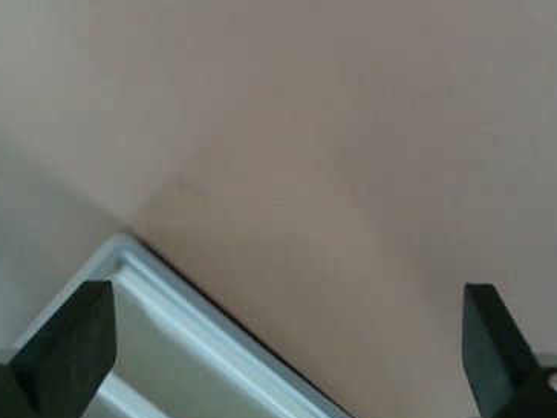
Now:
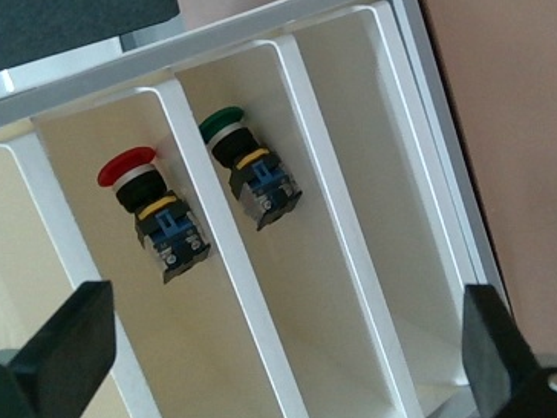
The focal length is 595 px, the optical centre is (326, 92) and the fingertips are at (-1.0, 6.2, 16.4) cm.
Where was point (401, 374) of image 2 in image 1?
out of view
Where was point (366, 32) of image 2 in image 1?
[127, 299]
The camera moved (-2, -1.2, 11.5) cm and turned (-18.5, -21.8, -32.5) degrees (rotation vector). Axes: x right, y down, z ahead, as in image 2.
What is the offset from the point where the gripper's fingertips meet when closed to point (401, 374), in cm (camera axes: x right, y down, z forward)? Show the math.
Same point in image 1: out of view, so can't triangulate
Estimated depth ≈ 34.7 cm
Right of the camera ≈ 4.4 cm
Down from the camera ≈ 16.6 cm
From the fingertips = (right, down, depth) - fingertips = (4.4, 16.6, 34.7) - (-1.0, 6.2, 16.4) = (5.4, 10.4, 18.3) cm
Between the fingers? no
